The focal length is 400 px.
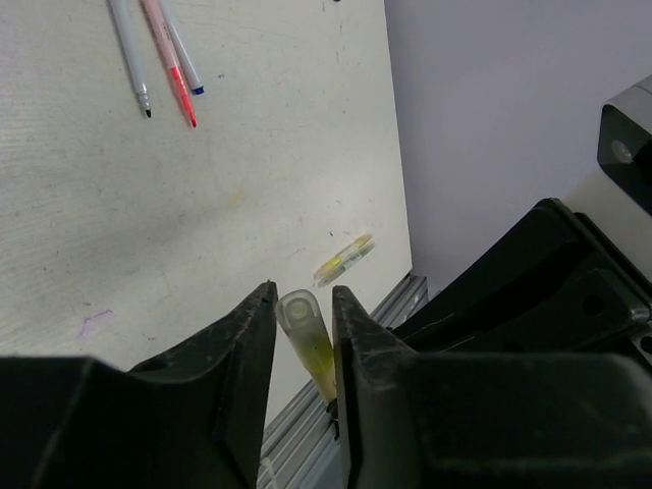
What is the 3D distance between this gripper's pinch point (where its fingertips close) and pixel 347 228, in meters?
0.407

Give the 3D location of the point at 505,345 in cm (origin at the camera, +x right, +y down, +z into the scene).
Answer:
(7.4, 3.8, 15.6)

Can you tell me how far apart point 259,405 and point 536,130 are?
0.678 m

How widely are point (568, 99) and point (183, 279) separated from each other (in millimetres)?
614

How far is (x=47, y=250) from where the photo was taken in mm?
235

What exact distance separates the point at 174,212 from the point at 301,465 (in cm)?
34.0

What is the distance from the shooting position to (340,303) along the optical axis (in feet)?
0.392

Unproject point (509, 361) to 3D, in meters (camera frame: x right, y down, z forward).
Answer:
(0.017, 0.010, 0.034)

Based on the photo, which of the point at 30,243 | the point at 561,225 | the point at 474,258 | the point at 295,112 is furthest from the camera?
the point at 474,258

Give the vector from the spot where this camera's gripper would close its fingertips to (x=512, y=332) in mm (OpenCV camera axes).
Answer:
(82, 16, 6)

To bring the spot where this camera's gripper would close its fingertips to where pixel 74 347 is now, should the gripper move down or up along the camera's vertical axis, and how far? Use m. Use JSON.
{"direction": "down", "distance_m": 0.046}

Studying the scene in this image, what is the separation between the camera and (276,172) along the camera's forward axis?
1.367ft

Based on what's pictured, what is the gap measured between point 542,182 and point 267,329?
67.0 cm

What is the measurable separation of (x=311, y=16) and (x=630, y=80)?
46.0 cm

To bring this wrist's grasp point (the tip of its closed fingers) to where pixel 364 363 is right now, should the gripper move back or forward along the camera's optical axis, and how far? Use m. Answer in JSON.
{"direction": "back", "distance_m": 0.074}

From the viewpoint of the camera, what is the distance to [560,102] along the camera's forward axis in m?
0.604

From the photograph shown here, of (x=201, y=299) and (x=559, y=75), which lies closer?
(x=201, y=299)

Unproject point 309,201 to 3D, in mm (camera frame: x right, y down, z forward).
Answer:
(-11, -55, 469)

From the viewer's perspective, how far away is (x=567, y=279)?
0.533 feet

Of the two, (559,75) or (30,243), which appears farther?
(559,75)

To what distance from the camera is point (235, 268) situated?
369 millimetres

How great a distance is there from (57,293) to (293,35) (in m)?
0.352

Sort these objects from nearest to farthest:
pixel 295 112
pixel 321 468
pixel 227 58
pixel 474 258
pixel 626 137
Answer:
pixel 626 137 < pixel 227 58 < pixel 295 112 < pixel 321 468 < pixel 474 258

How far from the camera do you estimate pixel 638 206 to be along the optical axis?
14.6 cm

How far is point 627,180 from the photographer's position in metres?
0.149

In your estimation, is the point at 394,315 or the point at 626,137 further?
the point at 394,315

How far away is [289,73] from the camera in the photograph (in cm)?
43.2
